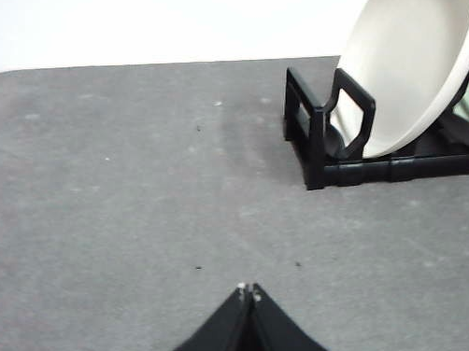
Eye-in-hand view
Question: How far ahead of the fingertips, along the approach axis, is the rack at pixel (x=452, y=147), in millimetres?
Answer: I'd say 306 millimetres.

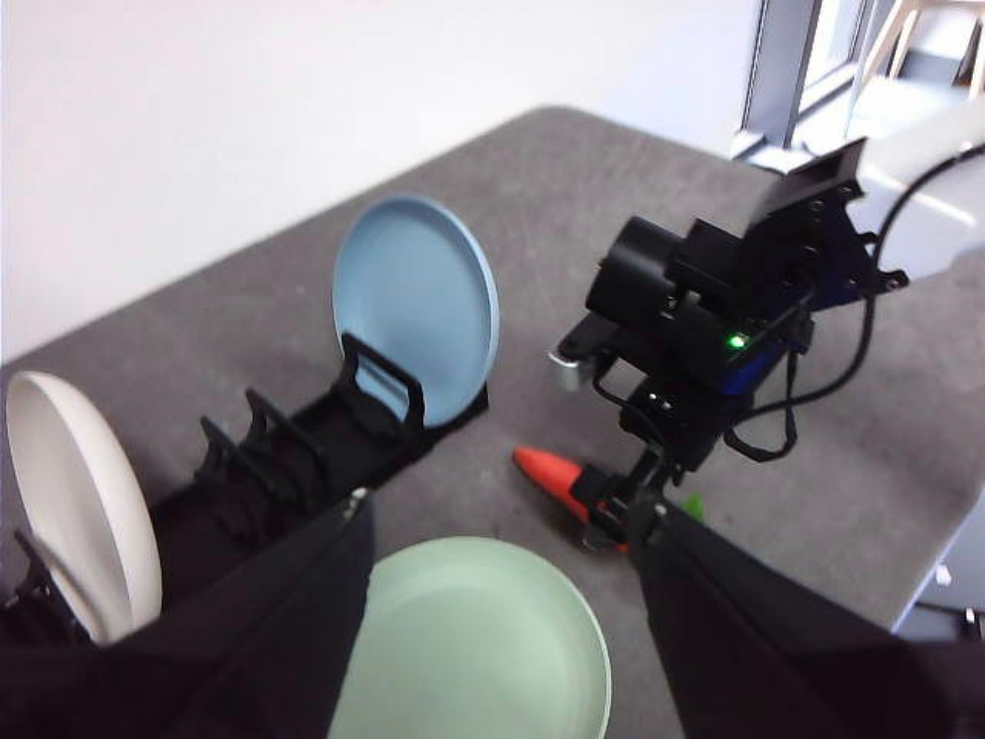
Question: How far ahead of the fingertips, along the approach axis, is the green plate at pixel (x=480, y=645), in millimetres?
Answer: I'd say 264 millimetres.

